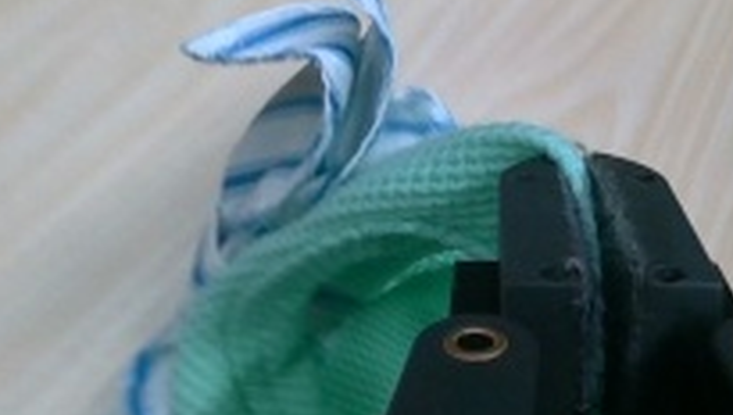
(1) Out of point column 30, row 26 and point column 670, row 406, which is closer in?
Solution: point column 670, row 406
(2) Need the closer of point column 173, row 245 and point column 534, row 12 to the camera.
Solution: point column 173, row 245
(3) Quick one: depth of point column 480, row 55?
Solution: 24.9cm
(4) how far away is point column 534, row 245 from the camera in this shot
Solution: 8.2cm
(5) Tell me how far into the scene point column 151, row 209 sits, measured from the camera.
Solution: 21.4cm
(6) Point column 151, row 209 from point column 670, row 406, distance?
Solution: 16.4cm
